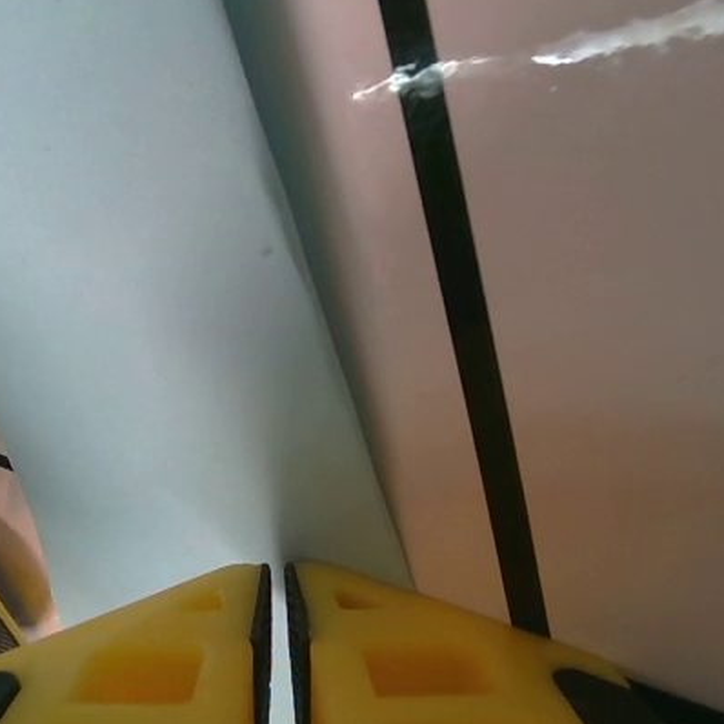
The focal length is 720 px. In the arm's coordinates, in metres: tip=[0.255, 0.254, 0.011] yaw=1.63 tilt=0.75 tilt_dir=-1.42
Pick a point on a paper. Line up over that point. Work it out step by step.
Paper: pixel (53, 217)
Where the gripper would land: (295, 588)
Gap right in the image ≈ -0.041 m
Gap up in the image ≈ 0.042 m
Image right, in the arm's axes = (cos(yaw), sin(yaw)) = (cos(1.63), sin(1.63)) = (-0.059, 0.998)
Image up, in the arm's axes = (-sin(yaw), cos(yaw)) = (-0.998, -0.059)
Move = gap right * image right + gap up * image up = -0.041 * (-0.059, 0.998) + 0.042 * (-0.998, -0.059) = (-0.039, -0.043) m
New position = tip + move = (0.255, 0.254) + (-0.039, -0.043) = (0.216, 0.211) m
Length of the move = sqrt((-0.039)^2 + (-0.043)^2) = 0.058 m
Lined up before the move (within 0.02 m)? 0.058 >= 0.02, so no
